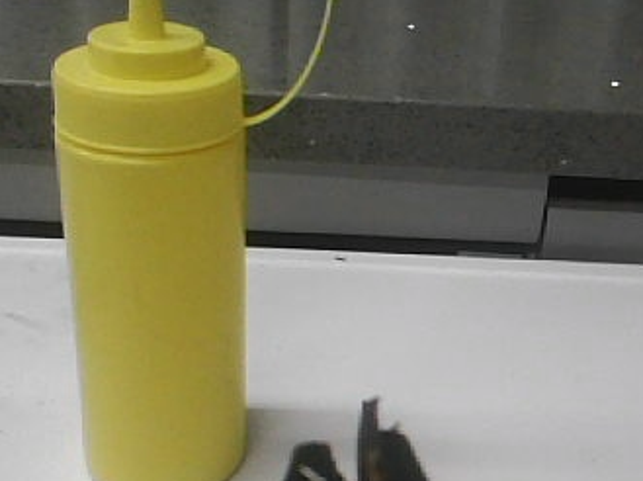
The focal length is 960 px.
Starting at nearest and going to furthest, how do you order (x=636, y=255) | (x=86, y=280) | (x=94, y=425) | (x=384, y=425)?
(x=86, y=280) < (x=94, y=425) < (x=384, y=425) < (x=636, y=255)

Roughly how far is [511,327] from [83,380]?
230mm

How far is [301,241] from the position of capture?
568 mm

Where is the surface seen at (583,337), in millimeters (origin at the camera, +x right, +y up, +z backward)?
(133, -49, -486)

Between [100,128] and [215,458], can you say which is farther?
[215,458]

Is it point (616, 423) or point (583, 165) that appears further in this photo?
point (583, 165)

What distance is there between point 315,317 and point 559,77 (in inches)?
8.18

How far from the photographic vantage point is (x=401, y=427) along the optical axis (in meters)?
0.416

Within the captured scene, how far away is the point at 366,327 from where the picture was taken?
0.487 metres

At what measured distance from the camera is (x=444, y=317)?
0.499 metres

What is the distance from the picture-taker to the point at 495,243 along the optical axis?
1.856 feet

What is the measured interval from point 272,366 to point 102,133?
0.187 m

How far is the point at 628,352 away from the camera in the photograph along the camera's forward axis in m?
0.474

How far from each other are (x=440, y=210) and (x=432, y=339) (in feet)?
0.336

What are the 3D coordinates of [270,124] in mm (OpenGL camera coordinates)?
(-27, 63, -519)

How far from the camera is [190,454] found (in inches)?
14.07

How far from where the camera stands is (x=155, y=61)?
0.979 feet

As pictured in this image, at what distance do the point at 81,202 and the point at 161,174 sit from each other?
0.030 m

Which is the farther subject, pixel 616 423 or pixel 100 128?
pixel 616 423

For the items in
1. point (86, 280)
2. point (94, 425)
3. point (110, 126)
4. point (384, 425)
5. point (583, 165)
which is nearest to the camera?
point (110, 126)

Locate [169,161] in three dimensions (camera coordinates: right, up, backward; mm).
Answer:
(-48, 25, -301)

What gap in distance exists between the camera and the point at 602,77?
56.6 cm

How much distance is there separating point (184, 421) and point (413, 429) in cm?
11.1
